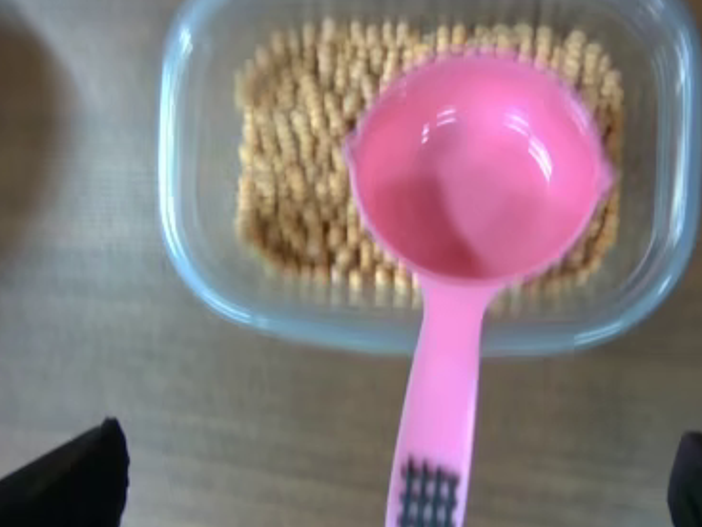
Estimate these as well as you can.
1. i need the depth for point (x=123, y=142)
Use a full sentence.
Relative to the camera, point (x=123, y=142) sits at a depth of 27.5 cm.
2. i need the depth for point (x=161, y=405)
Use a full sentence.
Relative to the camera, point (x=161, y=405) sits at a depth of 27.9 cm.
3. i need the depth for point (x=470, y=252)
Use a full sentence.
Relative to the camera, point (x=470, y=252) sits at a depth of 18.2 cm.
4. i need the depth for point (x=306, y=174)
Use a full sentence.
Relative to the camera, point (x=306, y=174) sits at a depth of 22.9 cm.
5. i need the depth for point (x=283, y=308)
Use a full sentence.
Relative to the camera, point (x=283, y=308) sits at a depth of 19.6 cm.
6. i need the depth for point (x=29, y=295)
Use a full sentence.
Relative to the camera, point (x=29, y=295) sits at a depth of 28.7 cm.
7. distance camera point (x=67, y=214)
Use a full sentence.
The range from the camera to point (x=67, y=214) is 28.2 cm.
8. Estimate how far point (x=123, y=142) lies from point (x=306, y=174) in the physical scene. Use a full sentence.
A straight line from point (x=306, y=174) to point (x=123, y=142) would be 9.7 cm long.
